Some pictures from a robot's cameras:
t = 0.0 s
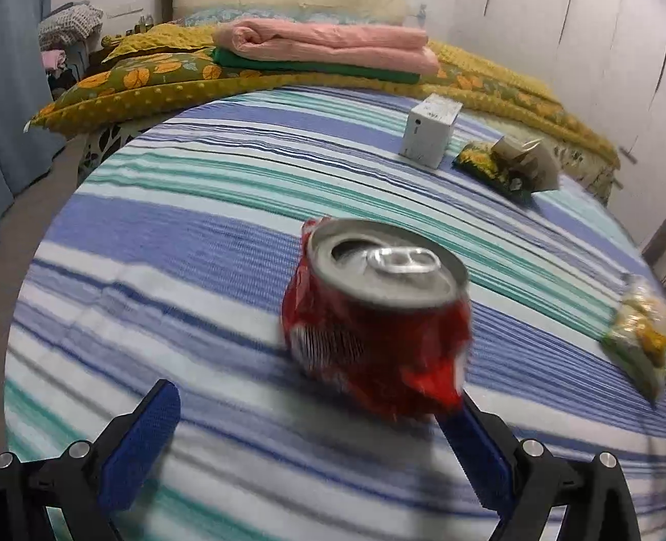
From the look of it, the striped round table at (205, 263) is 6.1 inches from the camera.
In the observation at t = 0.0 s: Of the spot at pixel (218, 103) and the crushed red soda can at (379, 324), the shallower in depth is the crushed red soda can at (379, 324).
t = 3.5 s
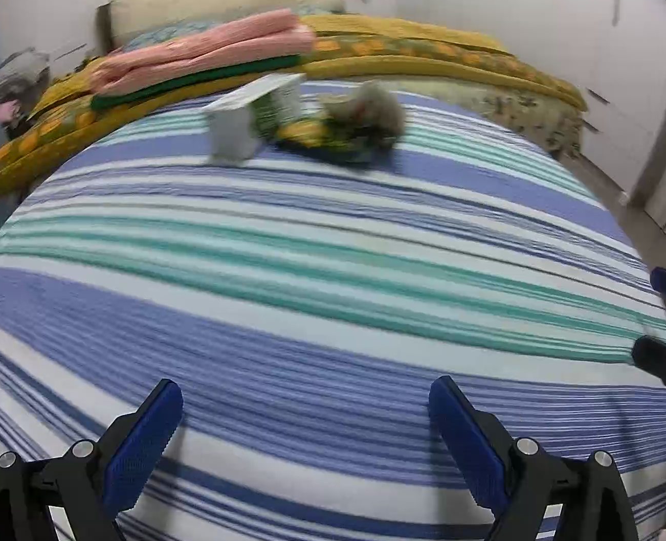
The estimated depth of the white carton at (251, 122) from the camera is 9.4 inches.
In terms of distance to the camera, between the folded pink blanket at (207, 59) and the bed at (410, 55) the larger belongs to the bed.
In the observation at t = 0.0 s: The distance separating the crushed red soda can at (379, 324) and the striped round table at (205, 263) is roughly 4.2 inches.
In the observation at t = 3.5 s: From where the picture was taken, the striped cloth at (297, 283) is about 6.3 inches away.
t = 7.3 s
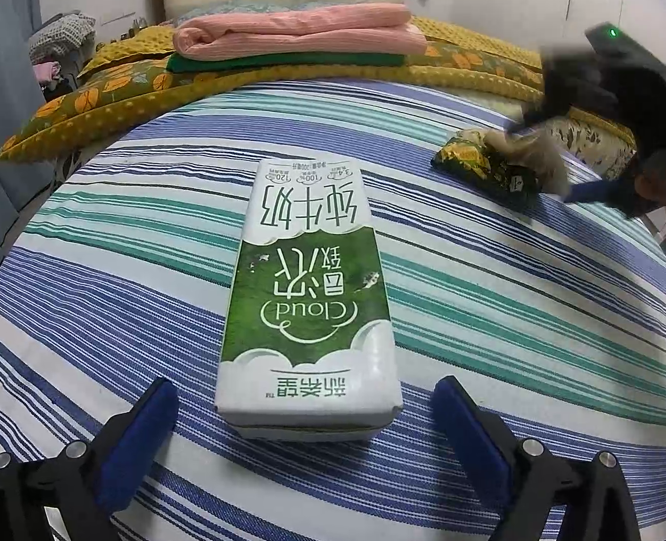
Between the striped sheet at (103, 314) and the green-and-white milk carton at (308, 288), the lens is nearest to the green-and-white milk carton.
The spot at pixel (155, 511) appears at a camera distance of 2.9 inches.
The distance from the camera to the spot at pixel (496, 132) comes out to 8.7 inches.
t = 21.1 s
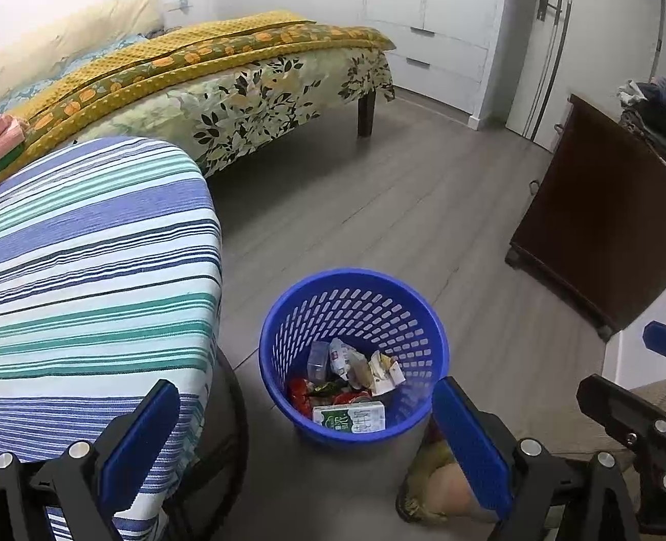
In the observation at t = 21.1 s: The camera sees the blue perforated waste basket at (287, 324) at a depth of 18.8 inches.
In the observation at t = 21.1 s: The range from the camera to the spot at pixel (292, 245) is 34.6 inches.
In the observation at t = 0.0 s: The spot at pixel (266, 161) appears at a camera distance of 9.2 inches.
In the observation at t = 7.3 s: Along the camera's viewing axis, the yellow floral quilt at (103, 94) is 10.2 inches out.
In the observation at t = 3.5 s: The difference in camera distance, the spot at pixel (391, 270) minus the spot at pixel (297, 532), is 3.4 inches.
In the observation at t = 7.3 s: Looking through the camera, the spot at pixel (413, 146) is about 9.7 inches away.
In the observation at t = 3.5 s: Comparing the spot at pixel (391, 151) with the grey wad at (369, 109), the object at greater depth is the spot at pixel (391, 151).
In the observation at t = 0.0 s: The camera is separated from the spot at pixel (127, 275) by 5.5 inches.
